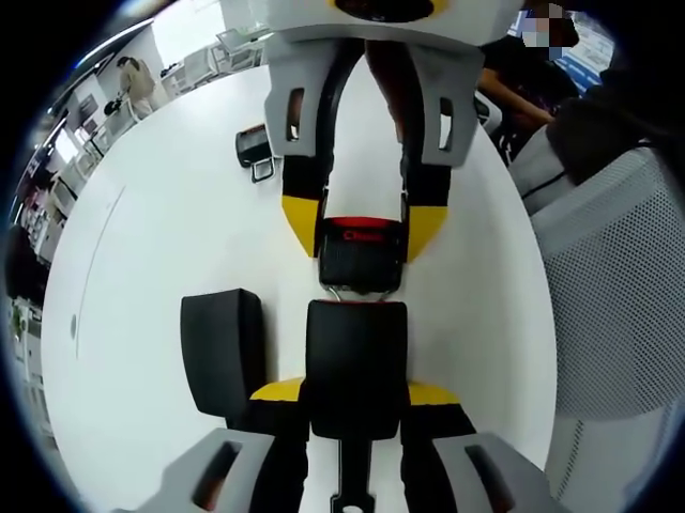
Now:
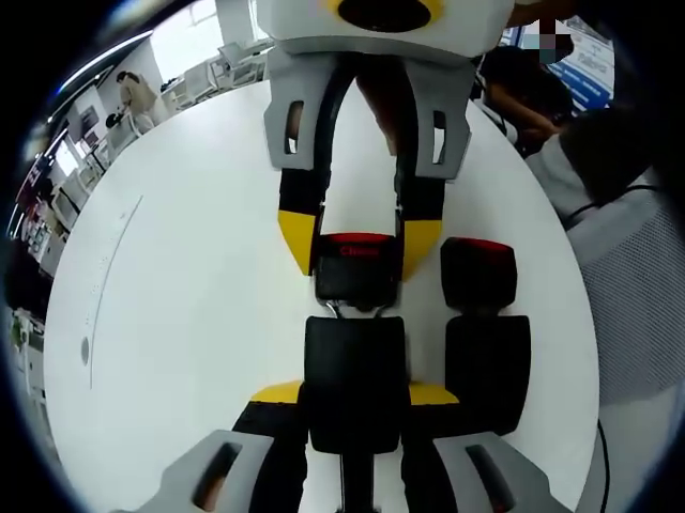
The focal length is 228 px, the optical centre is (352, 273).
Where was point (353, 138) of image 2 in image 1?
hidden
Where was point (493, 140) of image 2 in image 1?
hidden
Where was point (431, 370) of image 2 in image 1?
hidden
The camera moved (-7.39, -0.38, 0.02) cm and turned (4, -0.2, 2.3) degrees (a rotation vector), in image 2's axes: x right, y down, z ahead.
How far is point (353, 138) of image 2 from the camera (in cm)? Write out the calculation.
Match in image 1: hidden, so can't triangulate
Depth by eye ≈ 23.1 cm
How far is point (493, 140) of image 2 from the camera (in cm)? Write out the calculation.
Match in image 1: hidden, so can't triangulate
Depth by eye ≈ 24.6 cm
